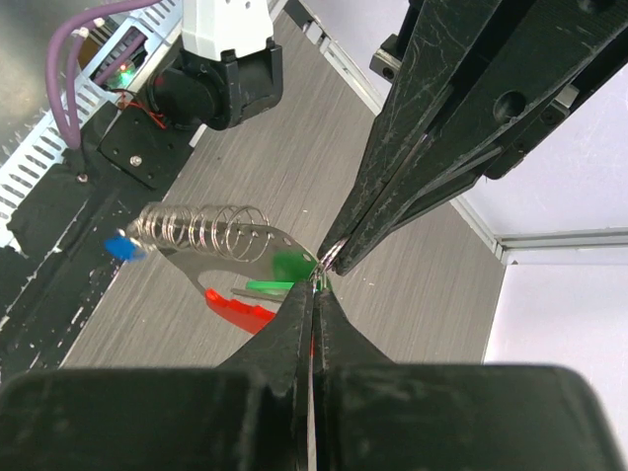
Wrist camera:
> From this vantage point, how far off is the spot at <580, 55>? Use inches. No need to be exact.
4
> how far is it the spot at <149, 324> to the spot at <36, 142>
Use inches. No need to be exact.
8
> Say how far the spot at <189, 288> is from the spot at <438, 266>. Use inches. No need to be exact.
19
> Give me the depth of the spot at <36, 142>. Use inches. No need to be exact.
15
